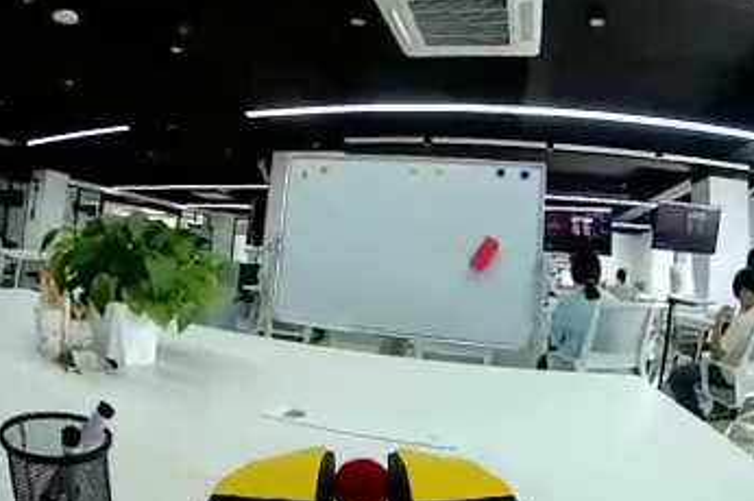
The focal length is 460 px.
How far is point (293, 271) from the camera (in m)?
1.600
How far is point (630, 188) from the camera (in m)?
5.233
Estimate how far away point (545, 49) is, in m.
2.994
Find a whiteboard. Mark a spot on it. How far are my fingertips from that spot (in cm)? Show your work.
Where the fingertips would meet: pixel (381, 431), depth ≈ 12.8 cm
Whiteboard: pixel (384, 234), depth ≈ 150.9 cm
Ahead = object depth − fingertip depth = 150.9 − 12.8 = 138.1 cm
Right of the fingertips ≈ 12.3 cm
Down from the fingertips ≈ -8.7 cm
Straight-line distance = √(ahead² + right² + down²) = √(138.1² + 12.3² + (-8.7)²) = 138.9 cm
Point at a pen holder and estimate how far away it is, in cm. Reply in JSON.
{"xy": [59, 480], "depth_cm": 22.7}
